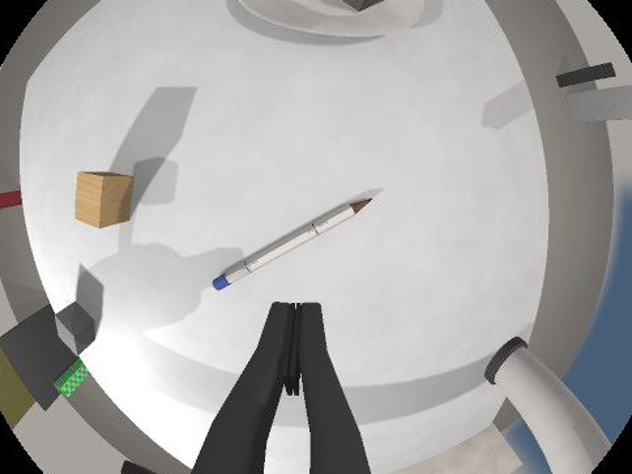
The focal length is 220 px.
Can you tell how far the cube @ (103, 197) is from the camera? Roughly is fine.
approximately 119 millimeters

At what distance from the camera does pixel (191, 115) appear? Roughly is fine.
approximately 147 millimeters

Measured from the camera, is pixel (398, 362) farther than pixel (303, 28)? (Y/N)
Y

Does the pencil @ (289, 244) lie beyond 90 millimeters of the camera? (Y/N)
Y

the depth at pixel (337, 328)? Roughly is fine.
approximately 196 millimeters

